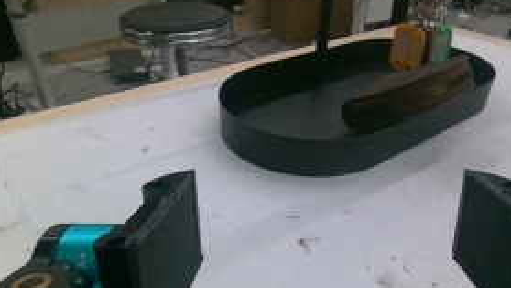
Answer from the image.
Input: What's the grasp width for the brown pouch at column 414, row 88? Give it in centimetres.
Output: Approximately 3.5 cm.
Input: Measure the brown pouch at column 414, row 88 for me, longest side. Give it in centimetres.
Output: I'd guess 11.3 cm.
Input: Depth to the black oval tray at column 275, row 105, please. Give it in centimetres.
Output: Roughly 37.1 cm.
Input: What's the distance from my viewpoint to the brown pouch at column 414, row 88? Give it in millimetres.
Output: Somewhere near 305 mm.
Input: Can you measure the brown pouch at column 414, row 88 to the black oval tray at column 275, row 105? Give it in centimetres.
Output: approx 12.8 cm
